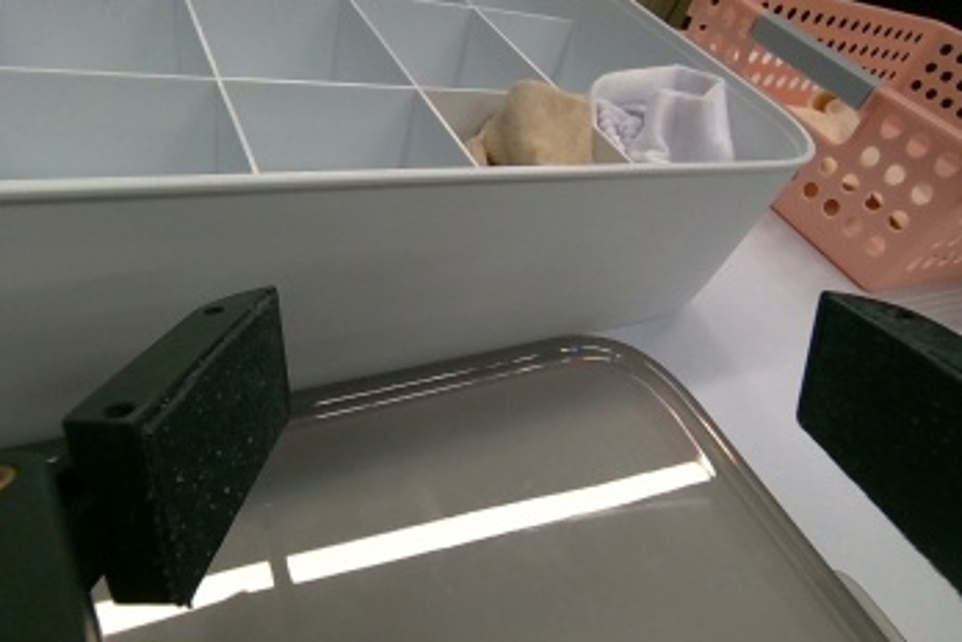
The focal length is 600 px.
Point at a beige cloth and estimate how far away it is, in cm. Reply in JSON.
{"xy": [537, 134], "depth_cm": 19.9}
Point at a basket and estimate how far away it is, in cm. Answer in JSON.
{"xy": [930, 200], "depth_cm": 27.0}
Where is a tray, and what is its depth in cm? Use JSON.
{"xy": [181, 136], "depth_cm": 17.2}
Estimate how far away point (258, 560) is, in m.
0.133
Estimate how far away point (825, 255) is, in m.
0.321
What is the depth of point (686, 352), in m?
0.231
